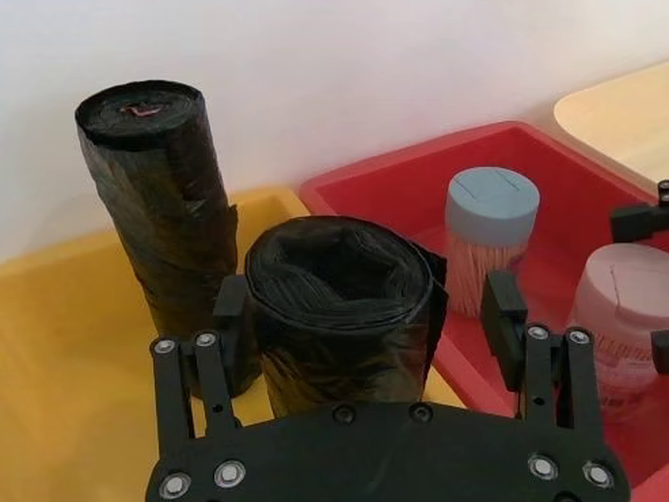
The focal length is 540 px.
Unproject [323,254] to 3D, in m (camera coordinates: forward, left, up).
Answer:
(0.140, 0.003, -0.001)

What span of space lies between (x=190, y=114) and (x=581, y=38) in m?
0.334

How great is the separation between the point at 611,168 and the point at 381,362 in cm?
28.4

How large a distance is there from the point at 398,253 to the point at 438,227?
0.274m

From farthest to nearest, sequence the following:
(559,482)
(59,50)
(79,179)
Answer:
(79,179) > (59,50) > (559,482)

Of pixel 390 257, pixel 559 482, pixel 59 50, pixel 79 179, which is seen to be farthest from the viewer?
pixel 79 179

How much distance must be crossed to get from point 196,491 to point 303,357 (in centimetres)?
3.6

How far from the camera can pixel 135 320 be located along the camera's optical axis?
0.336m

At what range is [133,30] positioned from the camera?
0.255 m

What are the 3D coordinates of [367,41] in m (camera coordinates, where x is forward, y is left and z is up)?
(0.315, -0.020, 0.125)

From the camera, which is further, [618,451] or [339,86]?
[339,86]

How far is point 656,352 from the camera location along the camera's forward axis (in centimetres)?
18.5

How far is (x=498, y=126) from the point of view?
1.312 ft

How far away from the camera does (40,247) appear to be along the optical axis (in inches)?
11.94

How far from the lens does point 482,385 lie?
0.220 meters

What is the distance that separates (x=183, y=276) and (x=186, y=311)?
21 millimetres

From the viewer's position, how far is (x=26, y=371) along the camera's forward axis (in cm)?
30.0

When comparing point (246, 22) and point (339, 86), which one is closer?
point (246, 22)

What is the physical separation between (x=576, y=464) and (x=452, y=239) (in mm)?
213

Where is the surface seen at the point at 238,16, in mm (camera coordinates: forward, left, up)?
(272, 49, 120)

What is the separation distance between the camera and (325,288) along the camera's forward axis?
0.425ft

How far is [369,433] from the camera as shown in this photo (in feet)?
0.387

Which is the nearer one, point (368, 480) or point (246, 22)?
point (368, 480)
